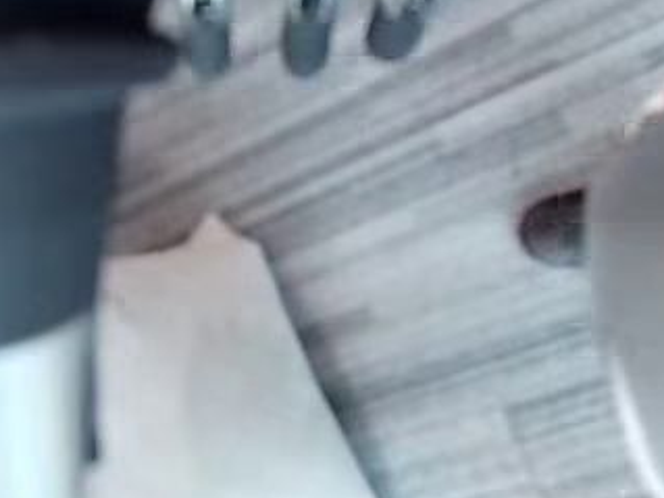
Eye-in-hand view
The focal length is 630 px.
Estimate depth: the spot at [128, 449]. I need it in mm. The range from the camera to the spot at [128, 449] is 386 mm.
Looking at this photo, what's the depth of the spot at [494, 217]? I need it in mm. Judging by eye, the spot at [494, 217] is 588 mm from the camera.
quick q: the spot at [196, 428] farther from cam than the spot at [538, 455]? no
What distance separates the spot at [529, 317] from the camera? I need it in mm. The distance from the camera to the spot at [529, 317] is 581 mm.
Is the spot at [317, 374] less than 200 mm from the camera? no
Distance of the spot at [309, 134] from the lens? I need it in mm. The estimated depth of the spot at [309, 134] from the camera is 623 mm.
